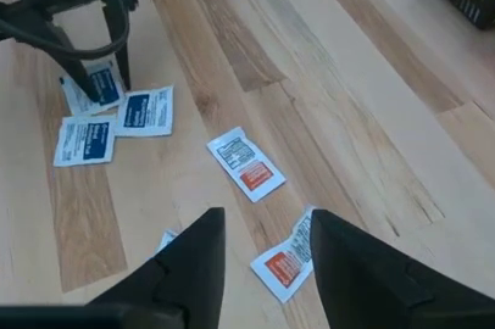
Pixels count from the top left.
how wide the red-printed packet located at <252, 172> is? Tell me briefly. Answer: That'd be about 30 mm.
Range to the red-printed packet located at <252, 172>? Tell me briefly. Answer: About 302 mm from the camera.
